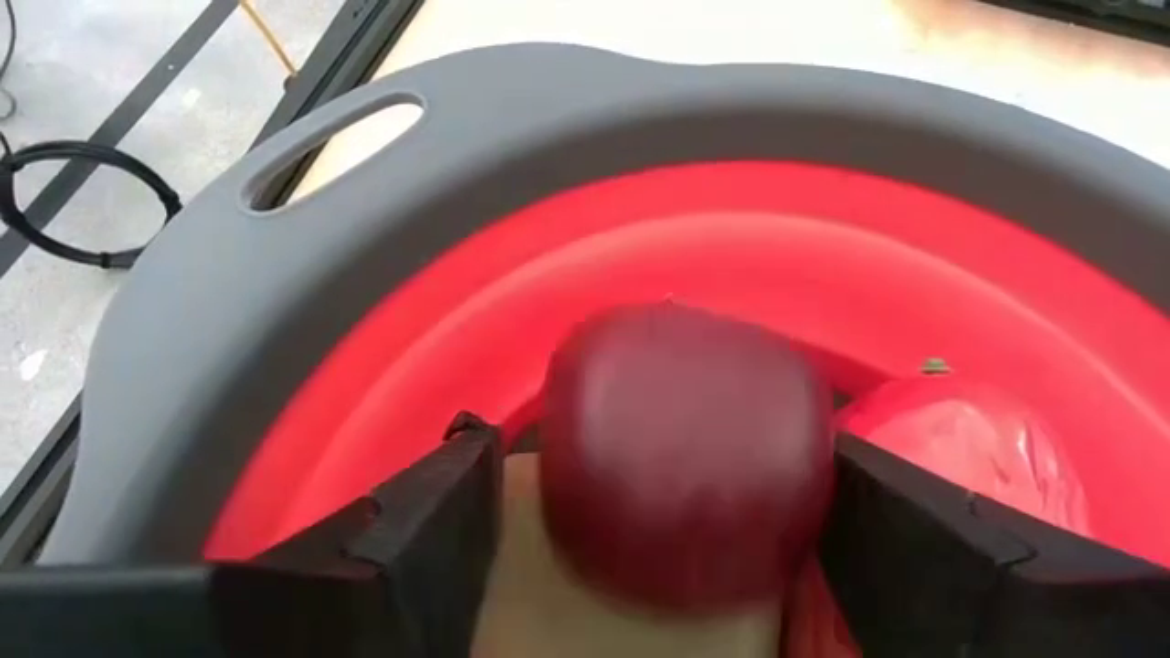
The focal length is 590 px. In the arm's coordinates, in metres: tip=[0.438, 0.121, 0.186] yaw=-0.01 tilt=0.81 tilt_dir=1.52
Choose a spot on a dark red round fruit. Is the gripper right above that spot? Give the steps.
Dark red round fruit: at (686, 456)
Spot straight below the gripper: (644, 438)
Offset right in the image ≈ 0.004 m
Offset up in the image ≈ -0.008 m
Image right, in the arm's axes = (cos(yaw), sin(yaw)) = (cos(-0.01), sin(-0.01)) = (1.000, -0.010)
Image up, in the arm's axes = (-sin(yaw), cos(yaw)) = (0.010, 1.000)
Move = offset right * image right + offset up * image up = 0.004 * (1.000, -0.010) + (-0.008) * (0.010, 1.000) = (0.004, -0.008) m
Goal = tip + move = (0.438, 0.121) + (0.004, -0.008) = (0.442, 0.113) m
Distance to move = sqrt(0.004^2 + (-0.008)^2) = 0.009 m
Lined up (within 0.02 m)? 0.009 < 0.02, so yes
